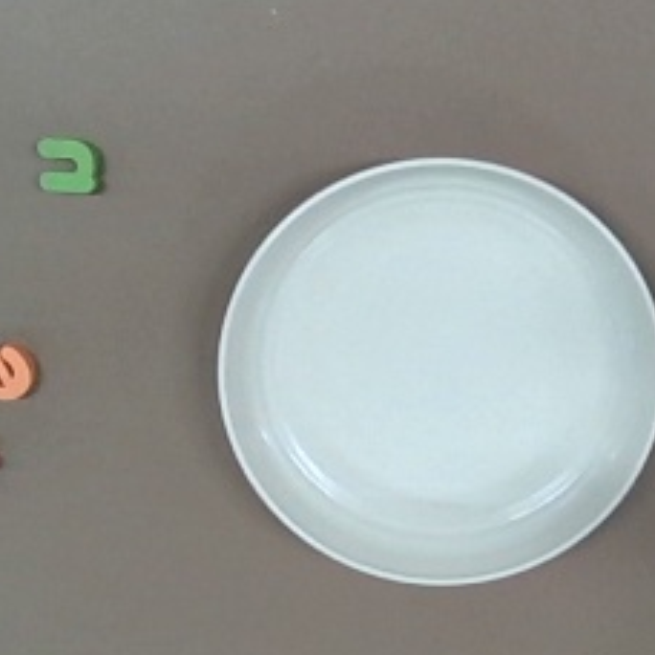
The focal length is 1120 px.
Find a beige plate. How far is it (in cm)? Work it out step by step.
Position in the image: (440, 372)
Edge pixels: (443, 159), (443, 584)
Span in the image = 584 - 159 = 425 px
Actual span ≈ 20.0 cm
Distance from the camera = focal length × actual span / span in the image = 1120 × 20.0 / 425 = 52.7 cm
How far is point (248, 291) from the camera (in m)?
0.488
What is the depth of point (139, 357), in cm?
51.8
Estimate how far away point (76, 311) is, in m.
0.512
